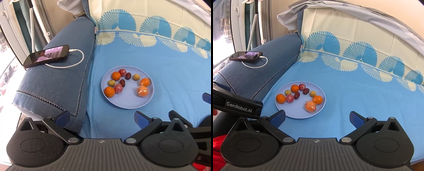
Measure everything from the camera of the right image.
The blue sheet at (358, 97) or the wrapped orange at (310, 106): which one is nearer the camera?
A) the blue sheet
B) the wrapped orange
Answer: B)
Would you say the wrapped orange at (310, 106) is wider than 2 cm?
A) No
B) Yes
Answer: B)
